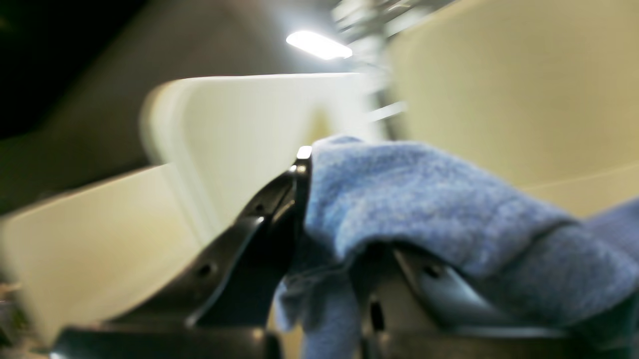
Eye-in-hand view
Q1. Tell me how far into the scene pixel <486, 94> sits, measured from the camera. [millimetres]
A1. The distance from the camera to pixel <486, 94> is 460 millimetres.

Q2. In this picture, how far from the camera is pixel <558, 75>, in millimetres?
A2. Pixel <558, 75> has a depth from the camera of 414 millimetres.

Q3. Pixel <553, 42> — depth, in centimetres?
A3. The camera is separated from pixel <553, 42> by 40.6 centimetres.

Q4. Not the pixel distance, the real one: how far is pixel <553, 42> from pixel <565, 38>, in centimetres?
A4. The direct distance between pixel <553, 42> and pixel <565, 38> works out to 1.5 centimetres.

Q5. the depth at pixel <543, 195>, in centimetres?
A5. The camera sees pixel <543, 195> at a depth of 47.4 centimetres.

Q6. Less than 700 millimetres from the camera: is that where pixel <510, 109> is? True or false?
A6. true

